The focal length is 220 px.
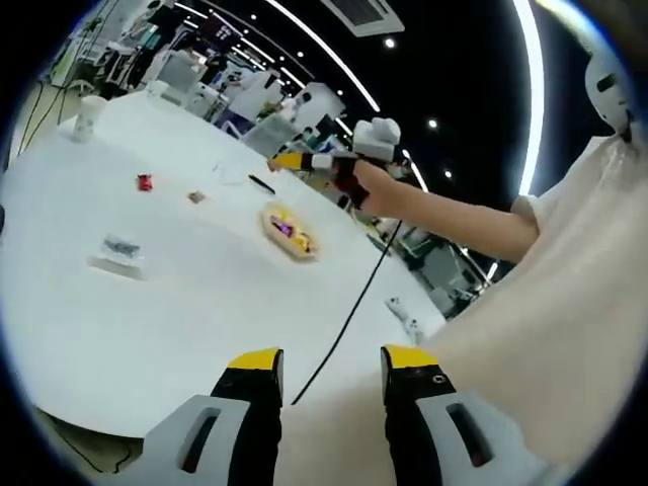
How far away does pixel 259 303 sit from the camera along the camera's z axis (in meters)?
0.324

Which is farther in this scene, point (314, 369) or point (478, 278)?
point (478, 278)

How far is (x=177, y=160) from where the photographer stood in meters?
0.414

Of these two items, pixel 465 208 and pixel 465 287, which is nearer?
pixel 465 208

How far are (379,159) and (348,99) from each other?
19.430ft

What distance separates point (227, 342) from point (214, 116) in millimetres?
2945

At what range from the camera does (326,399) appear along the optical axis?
0.260 meters

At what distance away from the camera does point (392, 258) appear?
5.729 feet

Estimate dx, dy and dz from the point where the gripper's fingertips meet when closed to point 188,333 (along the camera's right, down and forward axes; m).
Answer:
(-0.157, 0.048, 0.069)

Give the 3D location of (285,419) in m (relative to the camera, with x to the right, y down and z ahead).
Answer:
(-0.052, 0.206, 0.192)

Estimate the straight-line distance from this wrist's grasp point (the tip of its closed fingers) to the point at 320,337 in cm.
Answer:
26.9

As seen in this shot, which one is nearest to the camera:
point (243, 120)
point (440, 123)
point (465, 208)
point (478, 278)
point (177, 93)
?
point (465, 208)

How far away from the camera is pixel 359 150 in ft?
1.022

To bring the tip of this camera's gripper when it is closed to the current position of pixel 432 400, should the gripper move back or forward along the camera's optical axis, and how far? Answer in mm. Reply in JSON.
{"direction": "back", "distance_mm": 72}

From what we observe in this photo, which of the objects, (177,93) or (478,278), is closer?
(177,93)

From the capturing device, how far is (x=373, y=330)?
53.9 cm

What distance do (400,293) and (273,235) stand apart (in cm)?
81.3

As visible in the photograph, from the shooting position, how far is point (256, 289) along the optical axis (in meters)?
0.344

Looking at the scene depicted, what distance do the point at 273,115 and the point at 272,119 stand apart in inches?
1.93

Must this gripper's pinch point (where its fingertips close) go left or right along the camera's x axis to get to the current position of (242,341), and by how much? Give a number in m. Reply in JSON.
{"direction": "left", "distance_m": 0.109}

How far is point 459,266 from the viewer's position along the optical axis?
474.5 cm

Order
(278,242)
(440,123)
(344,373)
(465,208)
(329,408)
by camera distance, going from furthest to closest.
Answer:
(440,123) → (278,242) → (344,373) → (465,208) → (329,408)

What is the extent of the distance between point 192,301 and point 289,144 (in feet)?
10.284

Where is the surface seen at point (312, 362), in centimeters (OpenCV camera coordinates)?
(-2.5, 18.2, 30.4)

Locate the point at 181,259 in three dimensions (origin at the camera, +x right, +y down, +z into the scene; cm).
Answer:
(-21.2, 1.7, 25.9)

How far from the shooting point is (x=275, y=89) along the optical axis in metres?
1.900

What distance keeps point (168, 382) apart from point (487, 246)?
1.505 ft
